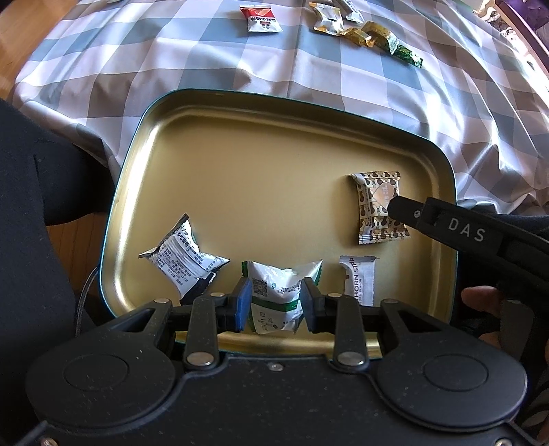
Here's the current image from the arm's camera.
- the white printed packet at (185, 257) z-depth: 17 centimeters
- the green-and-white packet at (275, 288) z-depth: 17 centimeters
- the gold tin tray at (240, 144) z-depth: 22 centimeters
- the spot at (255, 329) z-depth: 19 centimeters
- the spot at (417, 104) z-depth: 28 centimeters
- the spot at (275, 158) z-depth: 23 centimeters
